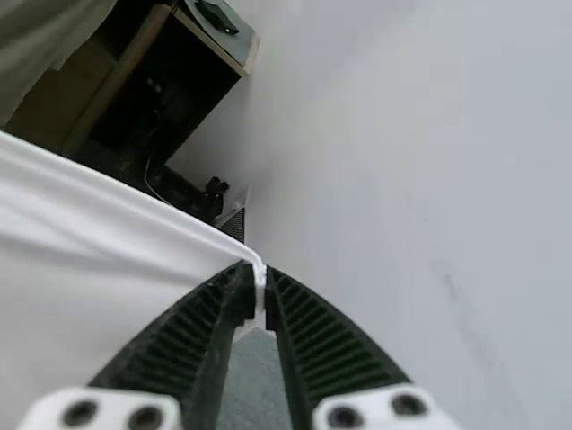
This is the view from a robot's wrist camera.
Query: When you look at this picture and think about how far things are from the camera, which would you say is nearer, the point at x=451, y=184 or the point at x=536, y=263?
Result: point at x=536, y=263
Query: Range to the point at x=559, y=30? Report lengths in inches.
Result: 23.3
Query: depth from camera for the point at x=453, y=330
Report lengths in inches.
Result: 22.1
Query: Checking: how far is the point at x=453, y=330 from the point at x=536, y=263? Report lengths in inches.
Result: 5.4
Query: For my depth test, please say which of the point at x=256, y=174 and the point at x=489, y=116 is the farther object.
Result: point at x=256, y=174
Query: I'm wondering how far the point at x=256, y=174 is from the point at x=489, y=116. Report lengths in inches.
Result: 27.3
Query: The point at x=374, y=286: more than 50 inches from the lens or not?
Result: No
